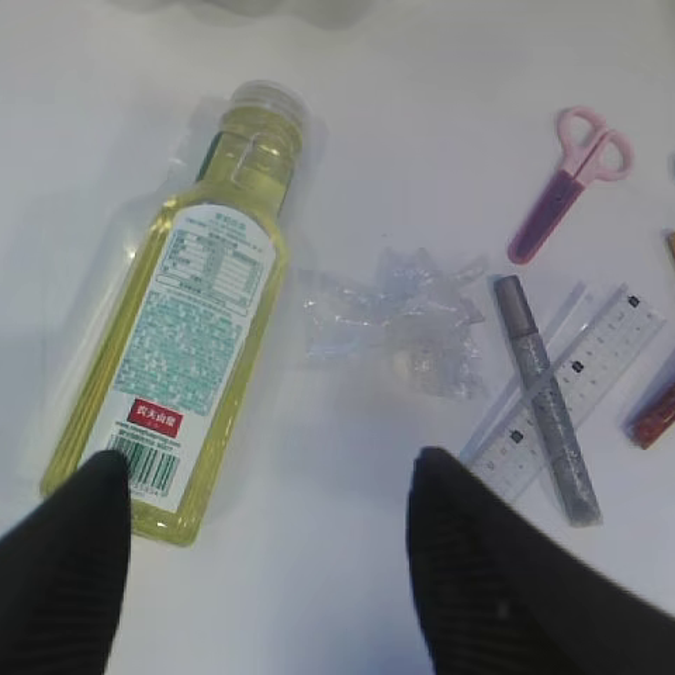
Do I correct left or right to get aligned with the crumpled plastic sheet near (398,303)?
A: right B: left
A
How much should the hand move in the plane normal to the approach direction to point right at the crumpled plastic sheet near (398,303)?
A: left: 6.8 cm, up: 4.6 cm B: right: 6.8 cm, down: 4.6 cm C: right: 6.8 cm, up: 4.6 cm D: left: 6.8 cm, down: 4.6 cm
B
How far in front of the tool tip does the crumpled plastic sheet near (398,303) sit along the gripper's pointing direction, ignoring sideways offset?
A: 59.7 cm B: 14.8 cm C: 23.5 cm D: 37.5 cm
C
